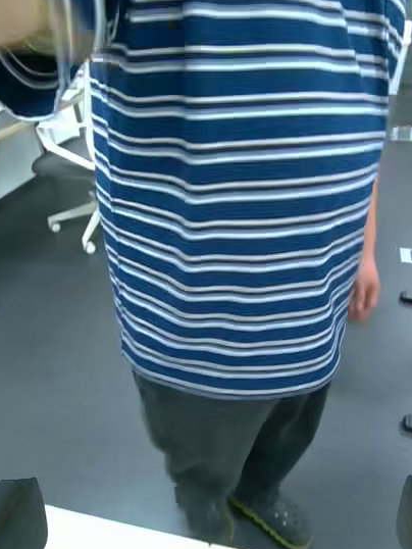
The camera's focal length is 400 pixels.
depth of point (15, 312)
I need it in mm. ~1889 mm
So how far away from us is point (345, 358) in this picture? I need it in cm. ~155.7 cm
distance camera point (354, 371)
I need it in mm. ~1504 mm
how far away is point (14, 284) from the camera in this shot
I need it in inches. ~81.7 in
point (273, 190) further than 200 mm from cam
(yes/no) yes
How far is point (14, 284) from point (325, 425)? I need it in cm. ~164.6 cm
